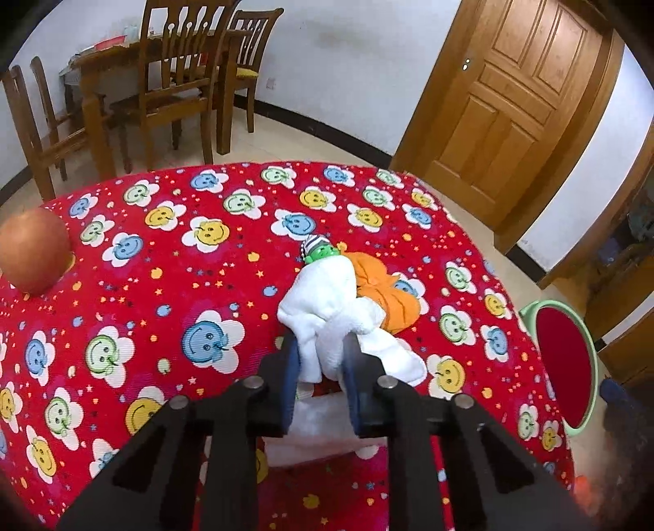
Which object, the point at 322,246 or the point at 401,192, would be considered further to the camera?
the point at 401,192

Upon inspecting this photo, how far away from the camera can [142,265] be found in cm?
14.7

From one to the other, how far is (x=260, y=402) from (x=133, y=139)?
6.565 feet

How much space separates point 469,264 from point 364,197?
0.136m

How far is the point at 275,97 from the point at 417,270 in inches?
78.30

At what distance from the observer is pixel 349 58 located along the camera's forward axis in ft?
3.810

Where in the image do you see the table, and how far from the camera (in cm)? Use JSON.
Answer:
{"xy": [164, 293], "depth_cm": 14.1}

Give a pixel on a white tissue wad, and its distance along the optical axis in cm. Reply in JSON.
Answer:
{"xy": [327, 323], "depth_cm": 11.3}

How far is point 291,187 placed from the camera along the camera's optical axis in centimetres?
24.1

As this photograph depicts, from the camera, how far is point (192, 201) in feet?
0.649

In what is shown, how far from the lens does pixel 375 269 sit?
172 millimetres

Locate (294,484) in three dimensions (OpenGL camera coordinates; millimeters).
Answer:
(-15, -109, -93)

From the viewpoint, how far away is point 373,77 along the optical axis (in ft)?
3.899

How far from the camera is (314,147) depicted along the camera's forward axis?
1.545m

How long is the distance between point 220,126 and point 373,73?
3.158 feet

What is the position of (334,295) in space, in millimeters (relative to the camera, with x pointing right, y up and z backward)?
(5, -12, -117)

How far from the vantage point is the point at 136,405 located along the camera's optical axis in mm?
94

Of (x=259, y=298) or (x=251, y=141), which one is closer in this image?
(x=259, y=298)

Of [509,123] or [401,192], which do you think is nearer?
[401,192]
